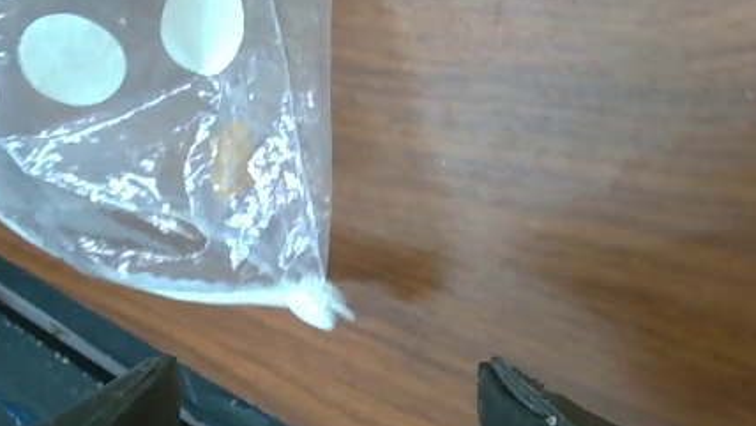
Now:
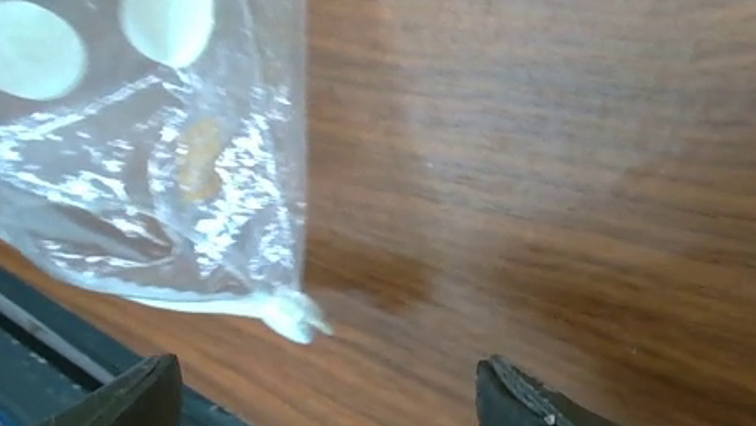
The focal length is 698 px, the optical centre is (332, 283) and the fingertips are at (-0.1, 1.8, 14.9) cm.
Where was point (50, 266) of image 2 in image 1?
[84, 262]
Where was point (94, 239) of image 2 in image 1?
[129, 235]
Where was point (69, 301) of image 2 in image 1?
[94, 302]
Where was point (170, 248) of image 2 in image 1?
[202, 242]
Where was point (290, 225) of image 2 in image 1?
[316, 218]
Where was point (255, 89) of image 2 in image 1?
[283, 94]
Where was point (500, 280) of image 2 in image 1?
[509, 267]
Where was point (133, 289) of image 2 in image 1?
[164, 282]
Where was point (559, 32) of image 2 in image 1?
[561, 40]
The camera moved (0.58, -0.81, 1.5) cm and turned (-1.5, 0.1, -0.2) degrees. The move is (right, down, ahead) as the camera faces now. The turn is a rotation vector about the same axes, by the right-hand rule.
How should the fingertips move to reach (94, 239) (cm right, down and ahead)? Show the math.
In image 1: (129, 235)
Lens distortion: small
Without the rotation = (129, 235) rotated by (1.5, -0.1, 0.2) degrees = (127, 216)
Disparity in x = 127 - 94 = 33 px
Pixels from centre = 127 - 332 = -205 px
Depth = (focal length · move right - pixels from centre · move ahead) / disparity = (698 · 0.58 - (-205) · 1.5) / 33 = (404.84 - (-307.5)) / 33 = 712.34 / 33 = 21.6 cm
Right of the camera = (x - centre x) · depth / focal length = (94 - 332) · 21.6 / 698 = -7.4 cm
Down from the camera = (y - centre y) · depth / focal length = (239 - 283) · 21.6 / 698 = -1.4 cm
From the fingertips = (right, down, depth) - fingertips = (-7.4, -1.4, 21.6) - (-0.1, 1.8, 14.9) = (-7.3, -3.2, 6.7) cm
Would the fingertips close on that exact spot? no
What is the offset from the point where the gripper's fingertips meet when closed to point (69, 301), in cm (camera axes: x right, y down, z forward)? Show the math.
In image 1: (94, 302)
Lens distortion: small
Without the rotation = (94, 302) rotated by (1.5, -0.1, 0.2) degrees = (93, 283)
Disparity in x = 93 - 69 = 24 px
Pixels from centre = 93 - 332 = -239 px
Depth = (focal length · move right - pixels from centre · move ahead) / disparity = (698 · 0.58 - (-239) · 1.5) / 24 = (404.84 - (-358.5)) / 24 = 763.34 / 24 = 31.8 cm
Right of the camera = (x - centre x) · depth / focal length = (69 - 332) · 31.8 / 698 = -12.0 cm
Down from the camera = (y - centre y) · depth / focal length = (301 - 283) · 31.8 / 698 = 0.8 cm
From the fingertips = (right, down, depth) - fingertips = (-12.0, 0.8, 31.8) - (-0.1, 1.8, 14.9) = (-11.9, -1.0, 16.9) cm
Would the fingertips close on that exact spot? no
